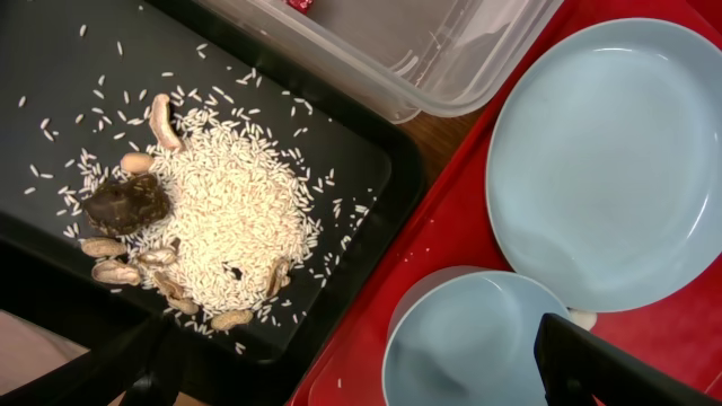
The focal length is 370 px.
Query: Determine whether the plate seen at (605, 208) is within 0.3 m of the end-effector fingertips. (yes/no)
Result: yes
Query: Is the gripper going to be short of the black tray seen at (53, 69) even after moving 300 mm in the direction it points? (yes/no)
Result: no
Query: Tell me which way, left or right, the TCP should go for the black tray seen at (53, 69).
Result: left
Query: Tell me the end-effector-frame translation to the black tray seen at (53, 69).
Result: left: 0.174 m, up: 0.050 m, forward: 0.147 m
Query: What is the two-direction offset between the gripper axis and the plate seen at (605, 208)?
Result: right: 0.169 m, down: 0.041 m
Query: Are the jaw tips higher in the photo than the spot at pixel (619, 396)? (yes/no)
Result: yes
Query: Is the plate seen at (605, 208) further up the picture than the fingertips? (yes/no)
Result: yes
